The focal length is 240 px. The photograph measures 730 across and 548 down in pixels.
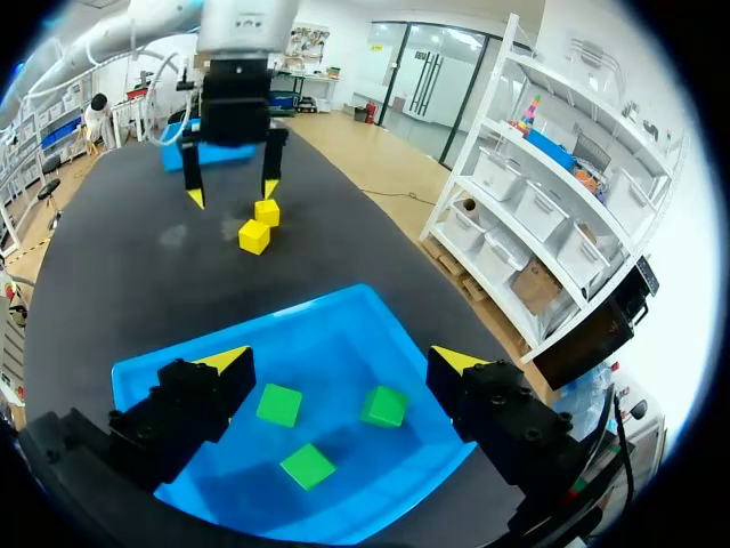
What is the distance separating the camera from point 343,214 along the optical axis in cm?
39.2

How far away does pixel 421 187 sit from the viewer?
1.994 meters

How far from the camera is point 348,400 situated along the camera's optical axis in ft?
0.652

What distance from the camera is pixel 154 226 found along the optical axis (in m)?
0.283

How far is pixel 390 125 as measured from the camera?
299.4 centimetres

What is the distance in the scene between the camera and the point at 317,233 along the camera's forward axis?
13.59 inches

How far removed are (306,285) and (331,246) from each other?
3.11 inches

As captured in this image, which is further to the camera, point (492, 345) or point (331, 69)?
point (331, 69)

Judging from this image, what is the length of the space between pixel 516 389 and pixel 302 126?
2981mm

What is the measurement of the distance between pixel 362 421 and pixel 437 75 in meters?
3.400

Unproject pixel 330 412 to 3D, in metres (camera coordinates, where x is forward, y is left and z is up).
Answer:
(0.188, 0.021, -0.128)

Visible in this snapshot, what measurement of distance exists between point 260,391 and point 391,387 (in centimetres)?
12.1

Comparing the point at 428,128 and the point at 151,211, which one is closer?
the point at 151,211

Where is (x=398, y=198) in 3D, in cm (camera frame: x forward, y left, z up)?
(175.5, -34.2, 53.4)

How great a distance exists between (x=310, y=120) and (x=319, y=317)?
3.136m

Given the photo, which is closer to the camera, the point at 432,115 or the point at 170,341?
the point at 170,341

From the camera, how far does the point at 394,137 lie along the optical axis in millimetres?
2835

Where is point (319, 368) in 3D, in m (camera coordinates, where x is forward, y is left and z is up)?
(0.214, 0.032, -0.094)

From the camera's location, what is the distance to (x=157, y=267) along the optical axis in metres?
0.241

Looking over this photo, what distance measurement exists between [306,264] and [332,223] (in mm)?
96

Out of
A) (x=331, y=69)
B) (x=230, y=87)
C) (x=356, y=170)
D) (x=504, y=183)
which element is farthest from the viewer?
(x=331, y=69)

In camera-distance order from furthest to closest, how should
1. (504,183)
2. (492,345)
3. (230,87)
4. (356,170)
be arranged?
(356,170) > (504,183) > (492,345) > (230,87)

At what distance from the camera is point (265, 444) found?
15.5 centimetres
